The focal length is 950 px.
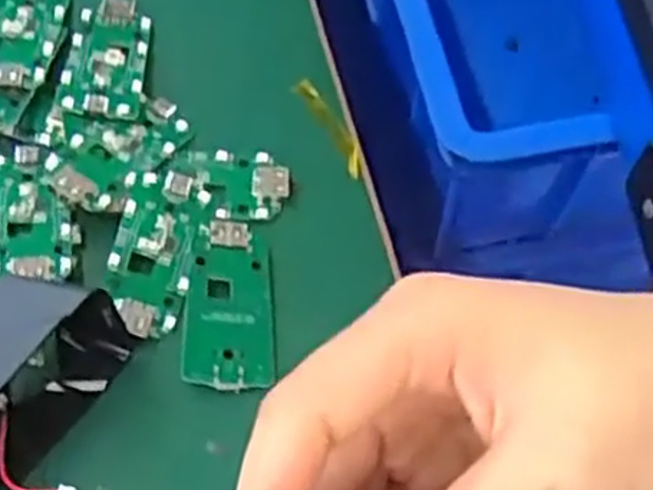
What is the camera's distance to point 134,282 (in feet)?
1.114

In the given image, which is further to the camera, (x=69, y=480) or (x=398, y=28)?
(x=398, y=28)

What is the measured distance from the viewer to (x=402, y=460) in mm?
238

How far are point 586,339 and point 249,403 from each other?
141 mm

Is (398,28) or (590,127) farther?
(398,28)

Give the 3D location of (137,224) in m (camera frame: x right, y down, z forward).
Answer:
(-0.069, -0.007, 0.346)

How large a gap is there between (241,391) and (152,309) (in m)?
0.044

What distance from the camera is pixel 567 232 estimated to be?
63.8 centimetres

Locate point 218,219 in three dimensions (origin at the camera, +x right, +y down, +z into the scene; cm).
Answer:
(-4.0, -1.0, 35.5)

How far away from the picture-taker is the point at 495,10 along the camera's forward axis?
29.32 inches

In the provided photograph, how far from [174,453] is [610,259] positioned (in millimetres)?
406

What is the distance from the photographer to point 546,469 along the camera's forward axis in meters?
0.204

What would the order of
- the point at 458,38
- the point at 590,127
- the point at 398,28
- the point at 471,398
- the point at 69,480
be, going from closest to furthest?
the point at 471,398
the point at 69,480
the point at 590,127
the point at 398,28
the point at 458,38

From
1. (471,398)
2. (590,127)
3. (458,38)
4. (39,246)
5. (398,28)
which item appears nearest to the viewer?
(471,398)

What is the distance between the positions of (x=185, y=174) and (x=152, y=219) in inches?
0.99

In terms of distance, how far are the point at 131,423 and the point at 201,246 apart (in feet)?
0.231

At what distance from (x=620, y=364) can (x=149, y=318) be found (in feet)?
0.568

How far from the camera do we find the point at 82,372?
32.0cm

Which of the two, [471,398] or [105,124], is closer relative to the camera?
[471,398]

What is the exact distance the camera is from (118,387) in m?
0.324

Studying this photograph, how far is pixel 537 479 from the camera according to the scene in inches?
8.00

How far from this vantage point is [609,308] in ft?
0.745

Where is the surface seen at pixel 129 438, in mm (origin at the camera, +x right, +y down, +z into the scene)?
(-67, 66, 314)
